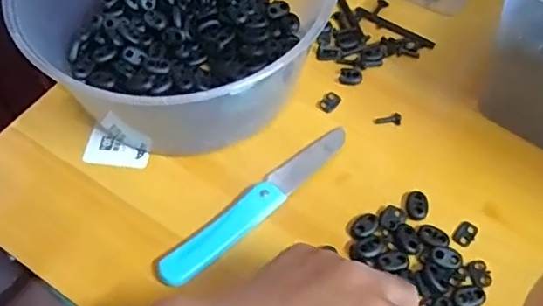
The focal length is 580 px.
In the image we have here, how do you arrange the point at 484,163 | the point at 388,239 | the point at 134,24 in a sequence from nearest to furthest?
the point at 388,239
the point at 484,163
the point at 134,24

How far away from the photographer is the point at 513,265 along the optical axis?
0.387 m

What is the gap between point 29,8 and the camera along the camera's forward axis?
423 millimetres

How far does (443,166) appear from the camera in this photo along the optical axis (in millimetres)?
430

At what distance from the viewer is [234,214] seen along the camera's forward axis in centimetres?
40.1

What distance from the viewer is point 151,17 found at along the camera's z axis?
0.481m

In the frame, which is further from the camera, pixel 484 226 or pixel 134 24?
pixel 134 24

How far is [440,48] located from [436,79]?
33 millimetres

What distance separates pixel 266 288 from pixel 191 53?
24.3 cm

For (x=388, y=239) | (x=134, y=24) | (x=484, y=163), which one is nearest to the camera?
(x=388, y=239)

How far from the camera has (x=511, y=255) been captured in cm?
39.1

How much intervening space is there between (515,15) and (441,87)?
0.357 feet

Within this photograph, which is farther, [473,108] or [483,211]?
[473,108]

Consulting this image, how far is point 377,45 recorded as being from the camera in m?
0.492

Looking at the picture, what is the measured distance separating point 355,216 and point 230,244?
90mm

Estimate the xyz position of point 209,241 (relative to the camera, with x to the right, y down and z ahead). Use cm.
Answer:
(-4.2, 6.0, 39.0)

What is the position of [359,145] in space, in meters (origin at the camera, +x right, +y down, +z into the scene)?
(0.066, -0.006, 0.438)

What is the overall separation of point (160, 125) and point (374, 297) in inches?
8.38

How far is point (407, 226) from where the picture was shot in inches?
15.75

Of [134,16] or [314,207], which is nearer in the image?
[314,207]

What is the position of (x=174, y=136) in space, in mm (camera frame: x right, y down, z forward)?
(-73, -12, 434)

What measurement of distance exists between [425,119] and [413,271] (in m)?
0.129

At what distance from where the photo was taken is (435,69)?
18.91 inches
